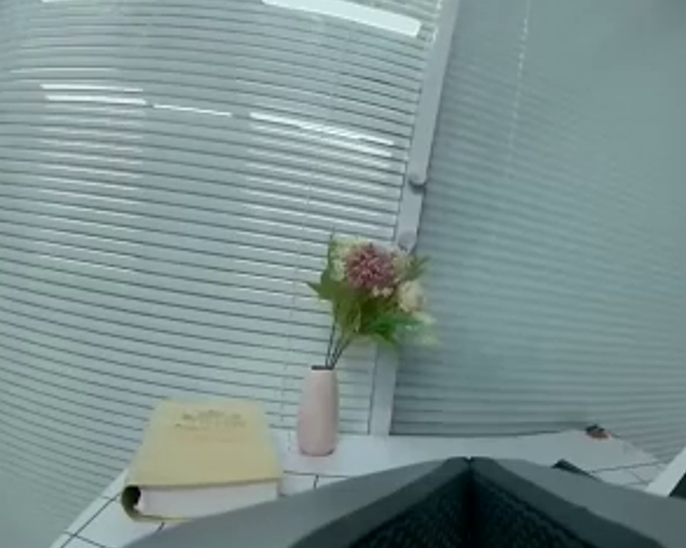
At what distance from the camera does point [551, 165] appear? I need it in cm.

Roughly 59.3 cm.

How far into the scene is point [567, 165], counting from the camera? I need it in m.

I'd estimate 0.591 m.

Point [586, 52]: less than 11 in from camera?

no

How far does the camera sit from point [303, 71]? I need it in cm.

About 60.5 cm.

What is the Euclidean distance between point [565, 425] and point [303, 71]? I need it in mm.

Close to 856 mm.

